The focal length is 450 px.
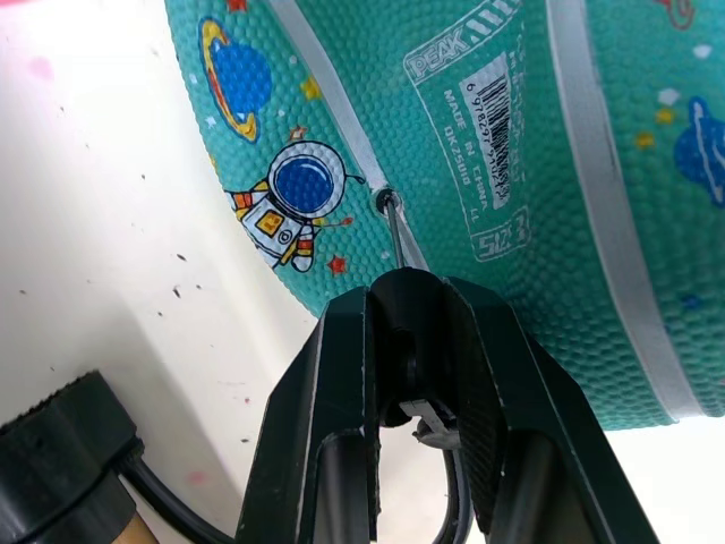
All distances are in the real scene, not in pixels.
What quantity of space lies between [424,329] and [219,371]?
117mm

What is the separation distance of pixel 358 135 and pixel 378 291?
44 millimetres

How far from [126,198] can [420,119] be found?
0.116 meters

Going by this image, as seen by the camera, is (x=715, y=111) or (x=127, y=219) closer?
(x=715, y=111)

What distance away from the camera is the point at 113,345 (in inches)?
6.43

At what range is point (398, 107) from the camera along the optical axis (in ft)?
0.355

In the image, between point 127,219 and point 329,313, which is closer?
point 329,313

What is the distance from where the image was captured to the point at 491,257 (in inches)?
4.03

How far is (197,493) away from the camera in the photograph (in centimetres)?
17.2

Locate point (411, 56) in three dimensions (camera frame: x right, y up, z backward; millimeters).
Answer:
(12, 50, -103)

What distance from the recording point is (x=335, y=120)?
11.0cm

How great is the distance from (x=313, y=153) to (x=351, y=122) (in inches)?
0.48

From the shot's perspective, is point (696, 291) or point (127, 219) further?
point (127, 219)

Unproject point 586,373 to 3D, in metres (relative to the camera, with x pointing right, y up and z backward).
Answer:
(0.043, -0.020, -0.083)

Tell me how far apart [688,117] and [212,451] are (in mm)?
179

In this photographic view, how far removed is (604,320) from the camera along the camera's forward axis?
7.6 cm

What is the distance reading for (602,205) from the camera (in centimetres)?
7.0

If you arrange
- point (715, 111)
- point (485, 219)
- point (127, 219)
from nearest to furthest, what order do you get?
point (715, 111) < point (485, 219) < point (127, 219)

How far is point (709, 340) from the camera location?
0.069 metres

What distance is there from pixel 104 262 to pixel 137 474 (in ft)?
0.260

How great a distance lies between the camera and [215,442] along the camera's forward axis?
6.84 inches

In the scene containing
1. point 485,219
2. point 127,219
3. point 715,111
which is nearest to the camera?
point 715,111

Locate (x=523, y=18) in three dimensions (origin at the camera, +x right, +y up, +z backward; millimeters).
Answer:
(31, 47, -82)
